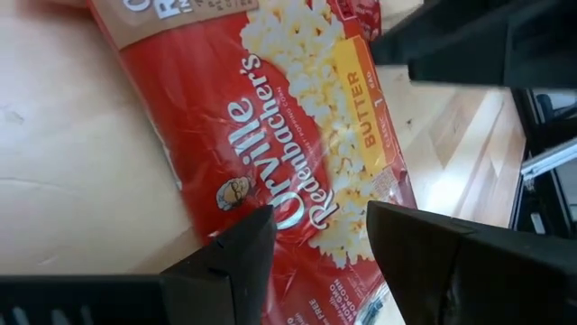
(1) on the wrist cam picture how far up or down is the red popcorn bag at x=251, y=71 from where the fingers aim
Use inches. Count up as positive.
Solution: 2.0
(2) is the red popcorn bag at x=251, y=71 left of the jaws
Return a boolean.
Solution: True
